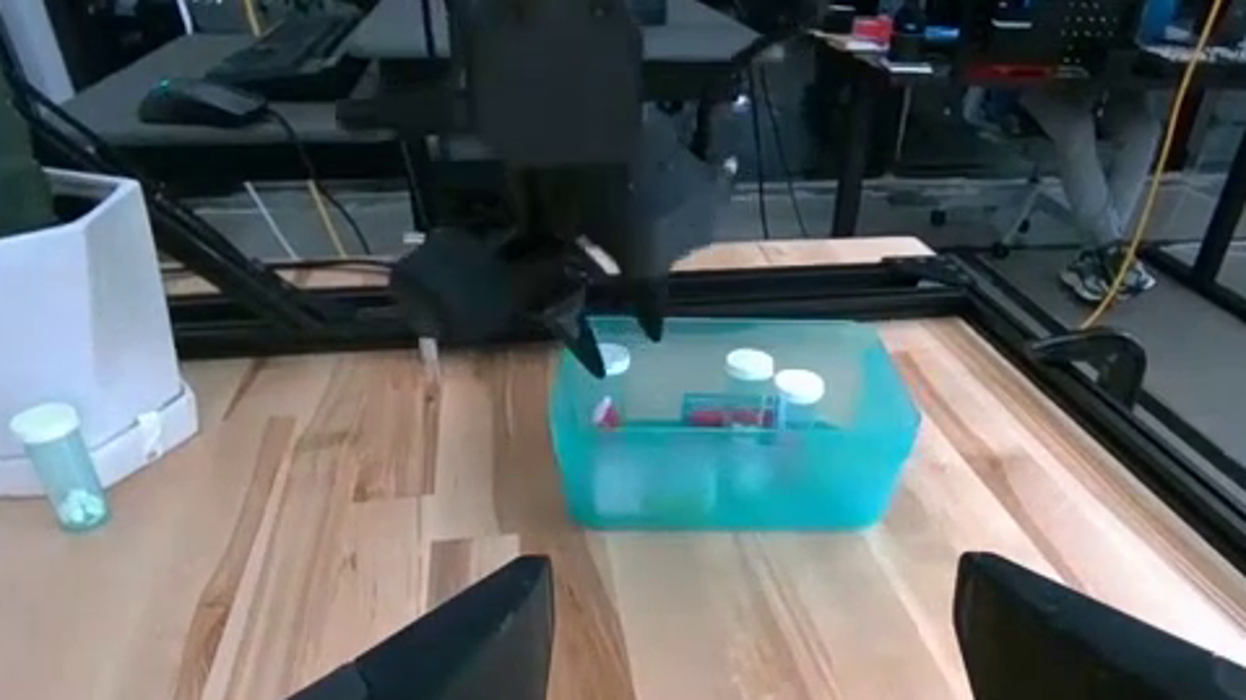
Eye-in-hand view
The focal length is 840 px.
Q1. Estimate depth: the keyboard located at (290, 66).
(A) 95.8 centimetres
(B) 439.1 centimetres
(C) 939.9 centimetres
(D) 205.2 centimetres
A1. (A) 95.8 centimetres

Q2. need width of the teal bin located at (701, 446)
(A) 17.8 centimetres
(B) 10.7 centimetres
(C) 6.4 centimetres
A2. (A) 17.8 centimetres

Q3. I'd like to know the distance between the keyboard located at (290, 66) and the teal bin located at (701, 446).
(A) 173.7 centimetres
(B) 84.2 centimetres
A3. (B) 84.2 centimetres

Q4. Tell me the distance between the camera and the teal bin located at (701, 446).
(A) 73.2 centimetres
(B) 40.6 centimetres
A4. (B) 40.6 centimetres

